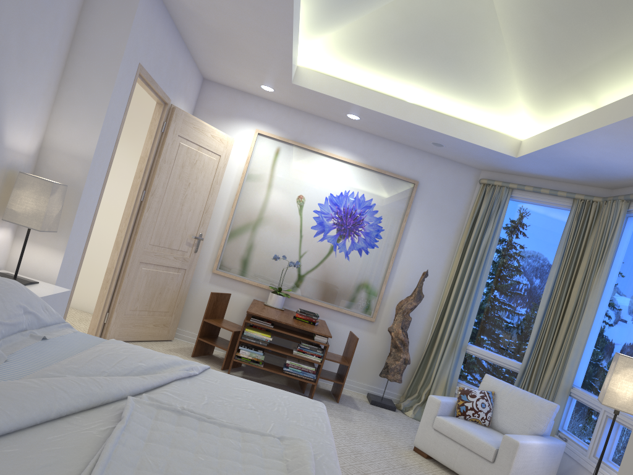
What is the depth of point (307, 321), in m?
4.95
